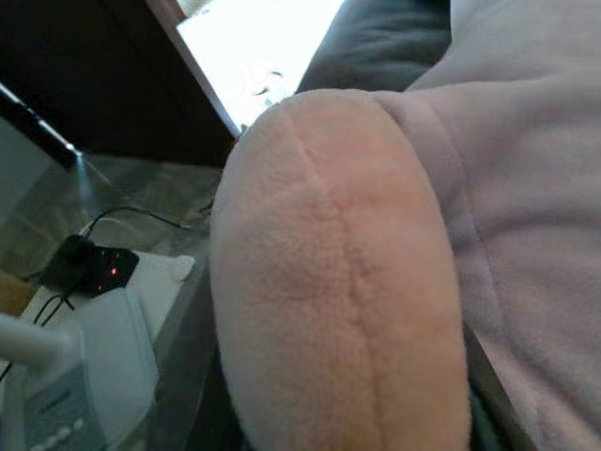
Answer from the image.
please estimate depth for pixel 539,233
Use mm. The depth is 85 mm.
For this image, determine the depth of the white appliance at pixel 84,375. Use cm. The depth is 52.1 cm.
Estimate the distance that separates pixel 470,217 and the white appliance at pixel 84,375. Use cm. Straight line: 59.3 cm.
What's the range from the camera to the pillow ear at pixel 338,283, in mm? Depth: 55 mm.
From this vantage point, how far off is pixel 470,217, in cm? I'd say 9.1 cm.
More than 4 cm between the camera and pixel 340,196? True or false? true
